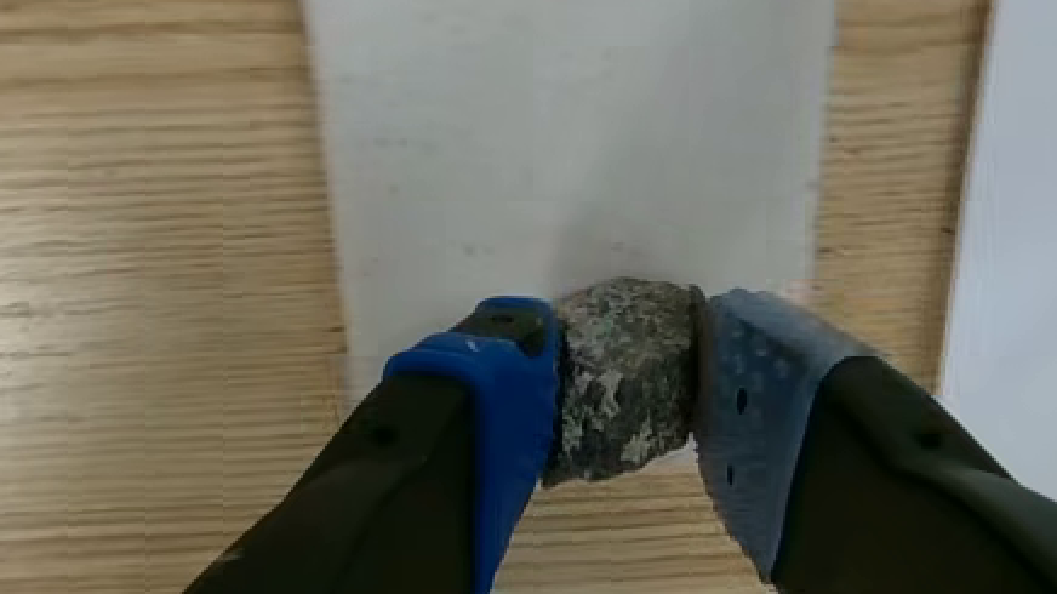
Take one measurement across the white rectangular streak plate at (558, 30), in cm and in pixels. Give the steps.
True size ≈ 5.9 cm
Edges: (313, 69), (830, 69)
Size in pixels = 830 - 313 = 517 px
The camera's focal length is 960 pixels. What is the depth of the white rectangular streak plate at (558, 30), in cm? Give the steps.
Depth = focal length × true size / size in pixels = 960 × 5.9 / 517 = 11.0 cm
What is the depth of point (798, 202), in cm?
11.7
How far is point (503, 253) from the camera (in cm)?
11.8
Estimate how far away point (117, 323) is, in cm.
13.4
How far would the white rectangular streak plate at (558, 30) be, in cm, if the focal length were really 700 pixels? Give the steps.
Depth = focal length × true size / size in pixels = 700 × 5.9 / 517 = 8.0 cm
